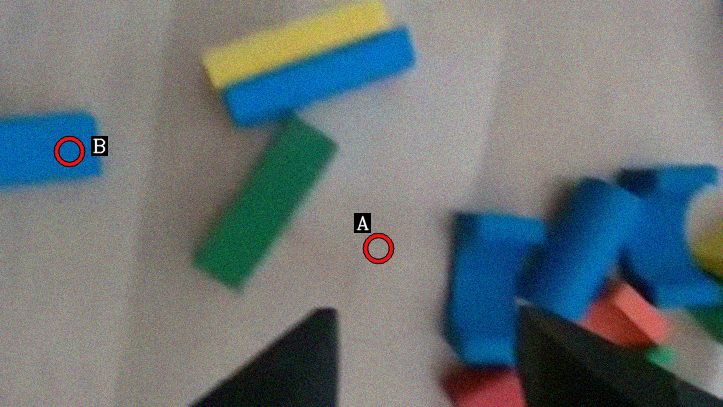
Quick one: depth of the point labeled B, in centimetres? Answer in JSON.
{"result_cm": 22.7}
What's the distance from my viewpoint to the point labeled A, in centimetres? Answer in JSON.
{"result_cm": 26.0}
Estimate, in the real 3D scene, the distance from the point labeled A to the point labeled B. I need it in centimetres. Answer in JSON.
{"result_cm": 13.1}
